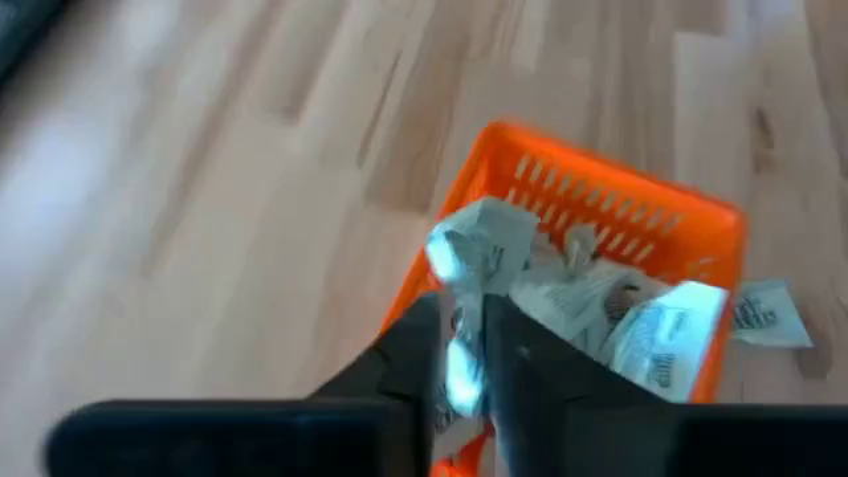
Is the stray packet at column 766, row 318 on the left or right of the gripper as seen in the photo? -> Right.
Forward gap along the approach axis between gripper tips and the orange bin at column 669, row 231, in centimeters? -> 8.3 centimeters.
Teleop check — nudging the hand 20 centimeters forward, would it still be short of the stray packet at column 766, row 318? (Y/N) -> N.
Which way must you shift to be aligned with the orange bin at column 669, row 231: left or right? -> Right.
